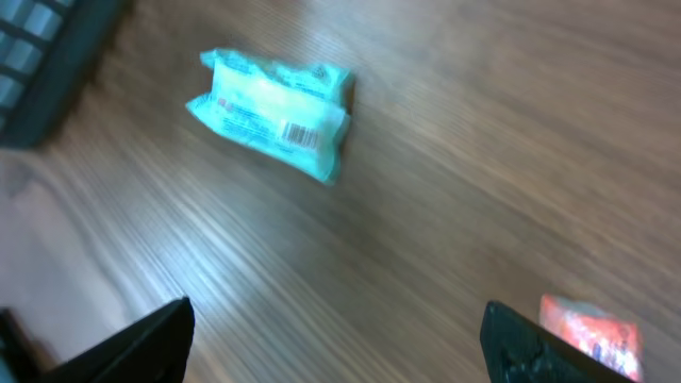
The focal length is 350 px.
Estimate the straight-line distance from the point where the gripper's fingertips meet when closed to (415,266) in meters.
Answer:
0.139

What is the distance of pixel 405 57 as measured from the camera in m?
0.249

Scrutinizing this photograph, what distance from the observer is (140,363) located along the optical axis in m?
0.071

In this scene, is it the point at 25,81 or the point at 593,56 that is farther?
the point at 25,81

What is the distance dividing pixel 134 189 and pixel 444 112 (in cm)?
27.4

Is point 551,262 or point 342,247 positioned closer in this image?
point 551,262

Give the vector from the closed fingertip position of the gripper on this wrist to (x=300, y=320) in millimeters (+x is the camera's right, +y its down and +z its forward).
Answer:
(-26, 56, 147)

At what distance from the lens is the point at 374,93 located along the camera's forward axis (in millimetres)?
253

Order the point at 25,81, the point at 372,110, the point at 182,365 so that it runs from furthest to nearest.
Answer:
the point at 25,81
the point at 372,110
the point at 182,365

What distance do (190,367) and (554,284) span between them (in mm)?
260

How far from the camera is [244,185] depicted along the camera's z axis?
27.5cm

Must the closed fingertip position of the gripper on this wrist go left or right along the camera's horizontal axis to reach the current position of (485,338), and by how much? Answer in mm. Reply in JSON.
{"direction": "right", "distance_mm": 40}

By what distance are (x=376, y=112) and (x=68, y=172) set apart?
31.6cm

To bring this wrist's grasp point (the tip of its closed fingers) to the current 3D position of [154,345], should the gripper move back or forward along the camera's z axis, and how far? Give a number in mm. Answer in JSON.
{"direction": "back", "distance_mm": 20}

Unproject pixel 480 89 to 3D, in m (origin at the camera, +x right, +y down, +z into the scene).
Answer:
(0.095, -0.067, 0.228)

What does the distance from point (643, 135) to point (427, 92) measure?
0.126m

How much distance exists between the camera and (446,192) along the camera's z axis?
22.5 centimetres

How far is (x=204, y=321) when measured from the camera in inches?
10.47

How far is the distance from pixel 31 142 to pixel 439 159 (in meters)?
0.399

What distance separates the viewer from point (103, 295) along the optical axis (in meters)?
0.303

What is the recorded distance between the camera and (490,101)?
22.5 cm

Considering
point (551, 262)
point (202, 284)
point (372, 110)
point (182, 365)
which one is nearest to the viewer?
point (182, 365)

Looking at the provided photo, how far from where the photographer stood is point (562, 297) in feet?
0.638

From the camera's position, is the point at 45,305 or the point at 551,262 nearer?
the point at 551,262

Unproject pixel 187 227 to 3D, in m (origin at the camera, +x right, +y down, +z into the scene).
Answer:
(-0.124, 0.031, 0.286)

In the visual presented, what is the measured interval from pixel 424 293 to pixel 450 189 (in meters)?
0.068

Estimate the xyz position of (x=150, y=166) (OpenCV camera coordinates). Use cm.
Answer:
(-16.9, -2.2, 31.1)
